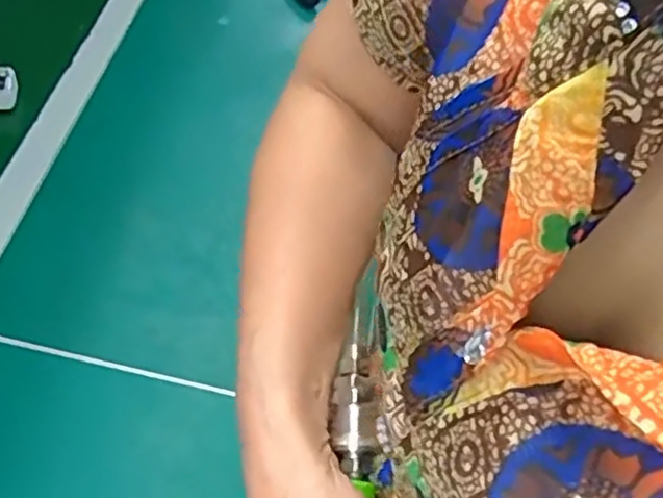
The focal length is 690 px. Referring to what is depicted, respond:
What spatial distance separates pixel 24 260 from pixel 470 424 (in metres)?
0.53

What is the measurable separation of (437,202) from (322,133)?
13.7 centimetres

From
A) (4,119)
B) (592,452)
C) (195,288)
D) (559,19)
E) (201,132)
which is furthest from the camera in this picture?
(201,132)

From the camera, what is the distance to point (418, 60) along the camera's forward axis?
1.016 feet

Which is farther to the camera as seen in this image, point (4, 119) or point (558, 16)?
point (4, 119)

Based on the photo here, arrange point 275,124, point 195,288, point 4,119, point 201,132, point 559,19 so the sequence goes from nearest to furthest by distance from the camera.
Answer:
point 559,19, point 275,124, point 195,288, point 4,119, point 201,132

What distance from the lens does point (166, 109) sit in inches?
32.23

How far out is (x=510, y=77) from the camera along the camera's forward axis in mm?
217

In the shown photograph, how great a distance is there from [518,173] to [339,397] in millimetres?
164

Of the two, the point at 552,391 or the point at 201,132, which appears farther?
the point at 201,132

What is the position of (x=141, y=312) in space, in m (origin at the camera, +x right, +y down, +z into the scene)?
(-0.175, 0.058, 0.616)

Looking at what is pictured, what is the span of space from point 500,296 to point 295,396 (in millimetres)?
132

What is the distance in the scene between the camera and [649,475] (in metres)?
0.16

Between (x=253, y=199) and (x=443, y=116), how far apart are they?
0.456ft

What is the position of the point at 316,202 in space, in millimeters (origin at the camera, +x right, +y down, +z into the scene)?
(-8, -22, 338)

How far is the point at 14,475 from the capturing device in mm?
499

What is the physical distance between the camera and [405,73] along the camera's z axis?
319 mm

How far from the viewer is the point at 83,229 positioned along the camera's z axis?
67.4 cm

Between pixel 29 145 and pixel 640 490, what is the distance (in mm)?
681

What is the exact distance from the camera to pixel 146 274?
0.65 metres

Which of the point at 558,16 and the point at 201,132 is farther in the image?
the point at 201,132

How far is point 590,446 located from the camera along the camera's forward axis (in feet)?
0.57

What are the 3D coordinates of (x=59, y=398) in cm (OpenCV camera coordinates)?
(-22.3, 12.3, 54.0)
